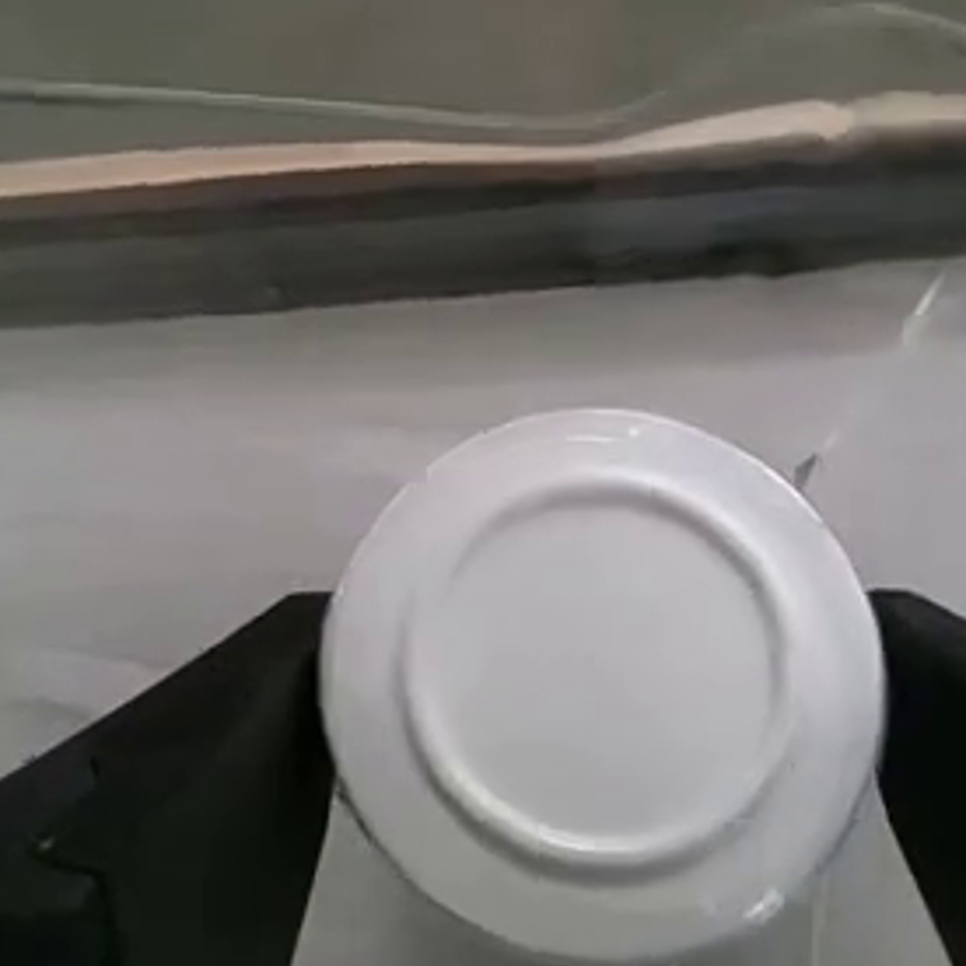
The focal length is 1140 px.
- To grasp the lid, what opening width is needed?
- ~4 centimeters
- Give the depth of the lid relative to the camera.
- ~9 centimeters
